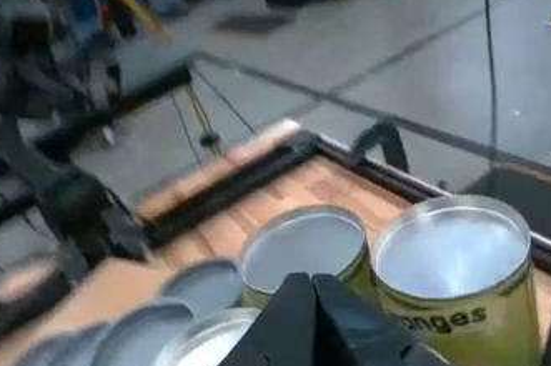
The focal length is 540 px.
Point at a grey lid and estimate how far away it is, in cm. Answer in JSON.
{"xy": [451, 248], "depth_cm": 24.0}
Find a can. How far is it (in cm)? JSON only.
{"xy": [310, 242], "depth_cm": 27.9}
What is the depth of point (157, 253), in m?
0.794
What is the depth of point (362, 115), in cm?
307.5
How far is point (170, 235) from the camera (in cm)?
81.4
